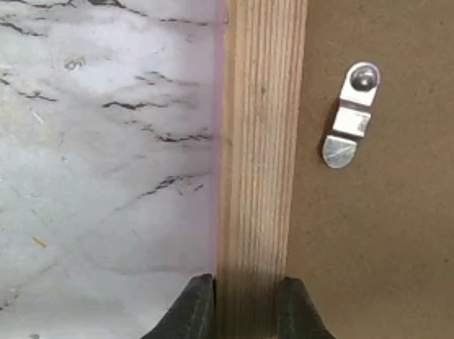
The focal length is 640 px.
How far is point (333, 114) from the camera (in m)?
0.14
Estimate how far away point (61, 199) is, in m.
0.15
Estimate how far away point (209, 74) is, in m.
0.14
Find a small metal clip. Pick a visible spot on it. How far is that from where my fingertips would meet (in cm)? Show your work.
Where the fingertips would meet: at (249, 293), depth ≈ 14.9 cm
Small metal clip: at (358, 93), depth ≈ 13.7 cm
Forward = object depth − fingertip depth = 13.7 − 14.9 = -1.2 cm
Right of the fingertips ≈ 2.4 cm
Down from the fingertips ≈ -4.4 cm
Distance = √(forward² + right² + down²) = √((-1.2)² + 2.4² + (-4.4)²) = 5.2 cm
